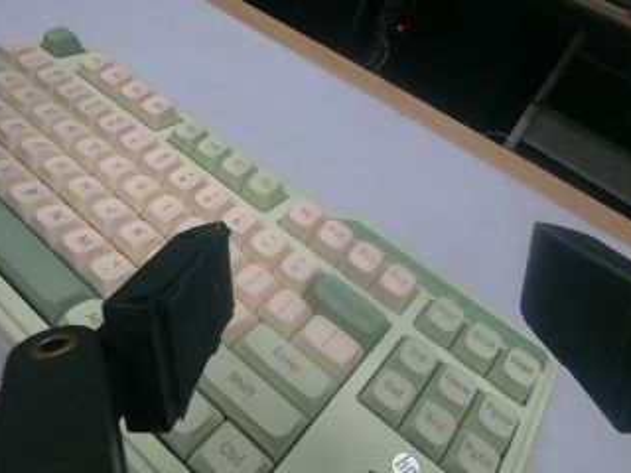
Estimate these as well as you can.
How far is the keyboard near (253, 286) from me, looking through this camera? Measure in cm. 18.6 cm.
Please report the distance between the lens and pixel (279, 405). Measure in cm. 15.3 cm.
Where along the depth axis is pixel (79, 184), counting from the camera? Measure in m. 0.205 m.
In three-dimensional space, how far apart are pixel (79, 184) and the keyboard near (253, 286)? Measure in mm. 96 mm.
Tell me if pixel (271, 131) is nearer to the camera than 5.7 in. No.
